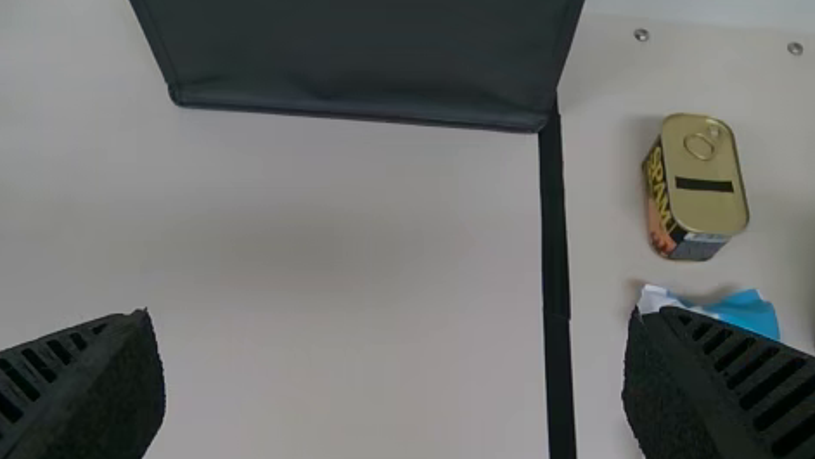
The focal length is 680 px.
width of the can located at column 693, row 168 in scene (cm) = 6.3
